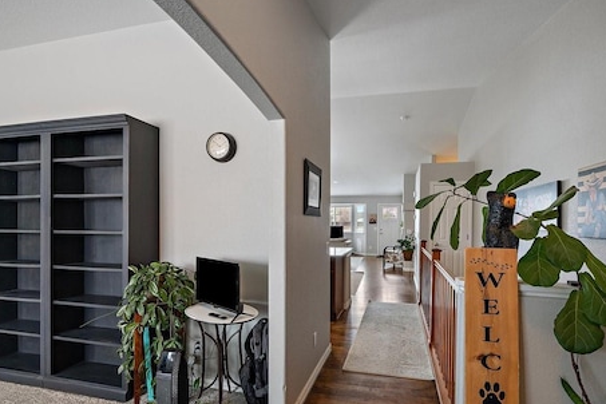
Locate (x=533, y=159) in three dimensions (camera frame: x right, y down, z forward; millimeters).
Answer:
(2129, -382, 2419)

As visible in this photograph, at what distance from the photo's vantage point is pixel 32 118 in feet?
10.0

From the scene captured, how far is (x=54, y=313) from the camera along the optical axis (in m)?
2.44

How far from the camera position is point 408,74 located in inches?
135

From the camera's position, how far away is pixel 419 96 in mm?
4255

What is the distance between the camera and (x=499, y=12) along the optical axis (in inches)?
88.1

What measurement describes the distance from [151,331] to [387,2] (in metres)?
2.94

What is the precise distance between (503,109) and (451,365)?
9.21 ft

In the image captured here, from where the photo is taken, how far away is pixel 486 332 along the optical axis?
125 cm

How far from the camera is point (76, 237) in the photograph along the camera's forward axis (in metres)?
2.69

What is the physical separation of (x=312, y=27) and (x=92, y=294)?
287 cm

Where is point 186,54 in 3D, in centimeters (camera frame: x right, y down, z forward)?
(-92, -120, 260)

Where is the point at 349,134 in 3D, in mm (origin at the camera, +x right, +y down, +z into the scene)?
(1071, -1407, 6148)

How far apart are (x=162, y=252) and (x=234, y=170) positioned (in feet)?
3.07

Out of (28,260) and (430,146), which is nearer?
(28,260)

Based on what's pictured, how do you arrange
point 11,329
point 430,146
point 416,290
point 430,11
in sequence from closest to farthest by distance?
point 430,11
point 11,329
point 416,290
point 430,146

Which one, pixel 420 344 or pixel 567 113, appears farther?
pixel 420 344

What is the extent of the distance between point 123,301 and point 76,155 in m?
1.33

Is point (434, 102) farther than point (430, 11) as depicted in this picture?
Yes

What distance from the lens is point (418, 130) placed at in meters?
5.67

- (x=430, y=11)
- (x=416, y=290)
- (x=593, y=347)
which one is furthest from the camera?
(x=416, y=290)

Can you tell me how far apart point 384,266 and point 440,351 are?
225 inches

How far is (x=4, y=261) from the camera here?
2.82 meters
